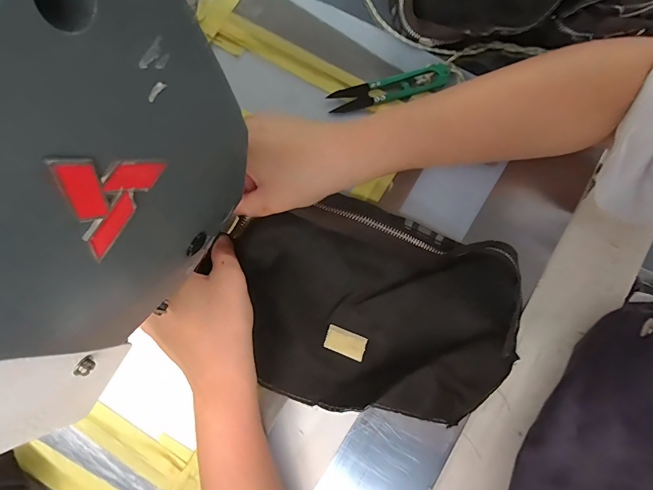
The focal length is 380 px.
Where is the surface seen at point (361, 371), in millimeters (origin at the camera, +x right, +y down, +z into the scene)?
(26, 96, 290)

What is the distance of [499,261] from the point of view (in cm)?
30.6

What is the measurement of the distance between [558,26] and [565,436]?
31.5 cm

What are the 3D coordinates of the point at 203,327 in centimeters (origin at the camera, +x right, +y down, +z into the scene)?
(-8.0, 5.4, 24.3)

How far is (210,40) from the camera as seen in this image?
35.1cm

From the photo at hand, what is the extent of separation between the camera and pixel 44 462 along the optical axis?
279 millimetres

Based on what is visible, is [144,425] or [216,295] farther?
[144,425]

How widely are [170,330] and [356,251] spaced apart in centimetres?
14.6

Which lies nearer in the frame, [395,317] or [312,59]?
[395,317]

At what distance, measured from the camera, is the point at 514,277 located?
0.989 ft

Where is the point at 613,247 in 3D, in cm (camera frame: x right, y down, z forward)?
(24.1, 0.2, 33.4)

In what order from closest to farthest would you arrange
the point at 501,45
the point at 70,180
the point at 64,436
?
the point at 70,180, the point at 64,436, the point at 501,45

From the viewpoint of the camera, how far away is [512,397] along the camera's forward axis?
0.307 m

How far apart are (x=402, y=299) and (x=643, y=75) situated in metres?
0.217

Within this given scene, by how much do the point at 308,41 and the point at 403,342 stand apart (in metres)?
0.281

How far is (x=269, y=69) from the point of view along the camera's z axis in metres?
0.350

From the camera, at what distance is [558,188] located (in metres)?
0.372

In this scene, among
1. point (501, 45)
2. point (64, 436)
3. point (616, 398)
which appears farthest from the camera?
point (501, 45)

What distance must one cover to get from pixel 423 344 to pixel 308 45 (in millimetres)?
283

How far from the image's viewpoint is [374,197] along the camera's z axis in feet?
1.072

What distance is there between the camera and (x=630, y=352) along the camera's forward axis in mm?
234

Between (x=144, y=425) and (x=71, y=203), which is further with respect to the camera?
(x=144, y=425)

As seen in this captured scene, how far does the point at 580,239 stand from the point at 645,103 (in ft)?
0.363
